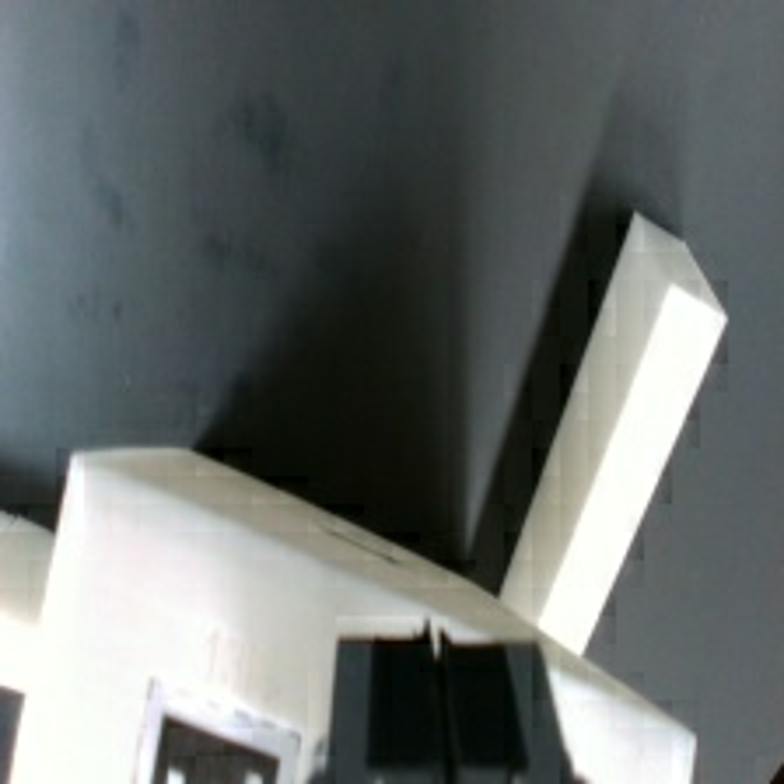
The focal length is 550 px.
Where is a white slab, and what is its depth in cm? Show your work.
Pixel: (659, 323)
Edges: (564, 417), (666, 455)
Size in the image = √((666 − 564)² + (455 − 417)²) = 109 px
Real size ≈ 3.6 cm
Distance = focal length × real size / size in the image = 550 × 3.6 / 109 = 18.2 cm
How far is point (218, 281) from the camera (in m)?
0.195
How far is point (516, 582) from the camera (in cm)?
22.9
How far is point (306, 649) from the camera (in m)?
0.137
